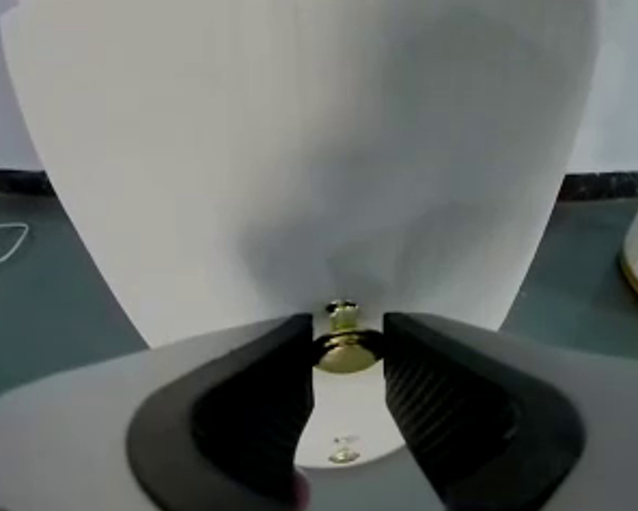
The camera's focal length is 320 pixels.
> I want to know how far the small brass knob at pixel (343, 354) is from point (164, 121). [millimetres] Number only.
89
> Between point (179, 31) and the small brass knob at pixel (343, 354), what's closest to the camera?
point (179, 31)
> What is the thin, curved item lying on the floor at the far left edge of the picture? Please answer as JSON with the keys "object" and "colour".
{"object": "cord or cable", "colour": "white"}
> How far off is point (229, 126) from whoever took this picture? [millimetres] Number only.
82
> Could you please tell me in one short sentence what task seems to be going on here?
The gripper seems to be grasping a small brass-coloured knob on a white panel, perhaps to pull it.
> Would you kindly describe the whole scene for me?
A gripper with two dark, ridged fingers is closed around a shiny gold-coloured knob in front of a large white surface with a shadow on it. Behind it are a grey-green floor, a pale wall and a dark strip along the base of the wall. A bit of white cord lies on the floor at the left, and part of a white object with a yellowish edge shows at the right.
